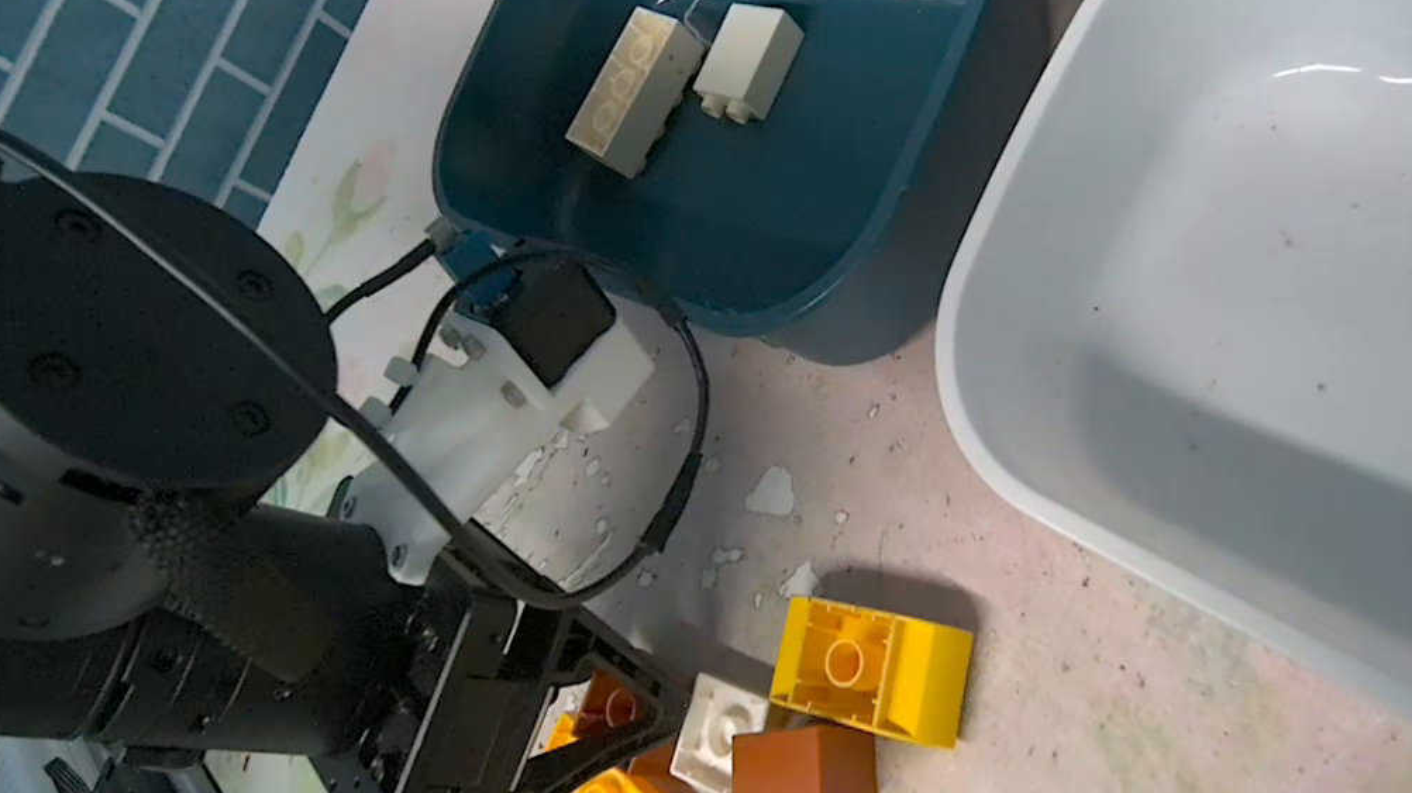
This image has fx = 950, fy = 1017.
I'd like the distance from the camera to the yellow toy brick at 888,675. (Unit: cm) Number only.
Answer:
27.1
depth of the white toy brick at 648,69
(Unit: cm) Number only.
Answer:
40.4
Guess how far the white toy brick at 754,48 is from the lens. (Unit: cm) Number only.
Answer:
38.5
